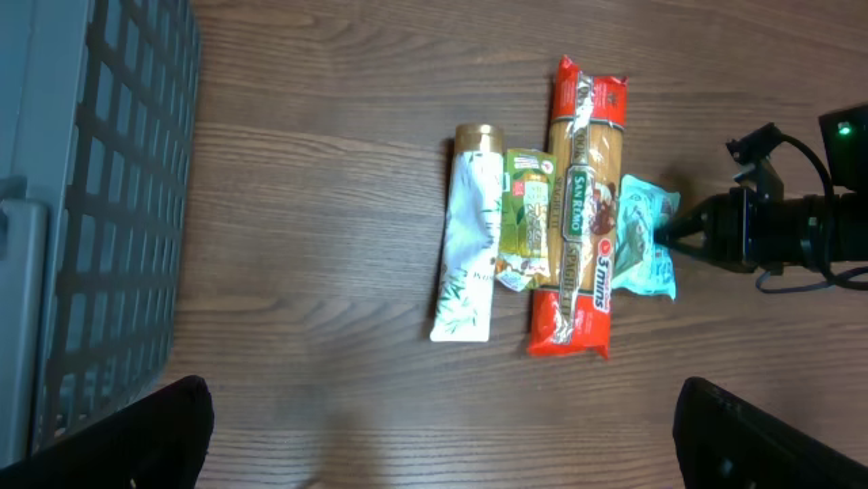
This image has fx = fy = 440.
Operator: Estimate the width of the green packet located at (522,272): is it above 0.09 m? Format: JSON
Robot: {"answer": false}
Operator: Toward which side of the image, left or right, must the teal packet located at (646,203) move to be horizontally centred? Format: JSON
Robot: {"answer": "left"}
